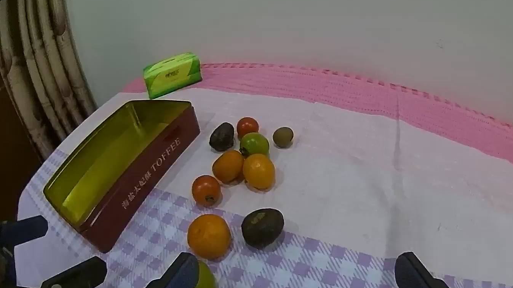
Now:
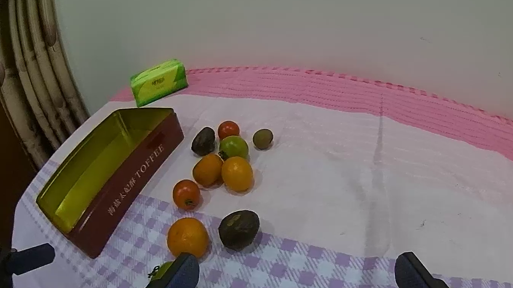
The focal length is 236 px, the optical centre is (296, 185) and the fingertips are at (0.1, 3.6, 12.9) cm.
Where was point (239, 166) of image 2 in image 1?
[262, 164]
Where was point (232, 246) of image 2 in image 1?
[255, 244]
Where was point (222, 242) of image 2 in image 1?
[244, 240]
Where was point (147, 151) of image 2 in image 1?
[163, 144]
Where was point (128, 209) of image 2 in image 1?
[142, 203]
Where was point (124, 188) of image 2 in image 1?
[139, 181]
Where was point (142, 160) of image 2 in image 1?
[158, 153]
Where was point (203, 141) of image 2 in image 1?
[223, 137]
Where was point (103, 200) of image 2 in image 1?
[117, 193]
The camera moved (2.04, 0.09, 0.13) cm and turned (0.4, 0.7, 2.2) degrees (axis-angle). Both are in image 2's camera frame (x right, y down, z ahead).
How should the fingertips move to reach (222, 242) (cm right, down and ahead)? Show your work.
In image 1: (244, 240)
Lens distortion: too large to triangulate
Depth ≈ 19.7 cm
Right of the camera ≈ -6.6 cm
Down from the camera ≈ 5.1 cm
Offset = (right, down, depth) − fingertips = (-6.6, 5.1, 19.7) − (0.1, 3.6, 12.9) = (-6.7, 1.5, 6.8) cm
If I closed now, would that point be between the fingertips? no
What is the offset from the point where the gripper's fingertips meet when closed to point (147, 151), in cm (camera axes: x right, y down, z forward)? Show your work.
In image 1: (163, 144)
Lens distortion: too large to triangulate
Depth ≈ 25.4 cm
Right of the camera ≈ -19.0 cm
Down from the camera ≈ -4.3 cm
Offset = (right, down, depth) − fingertips = (-19.0, -4.3, 25.4) − (0.1, 3.6, 12.9) = (-19.1, -7.9, 12.5) cm
If I closed now, would that point be between the fingertips? no
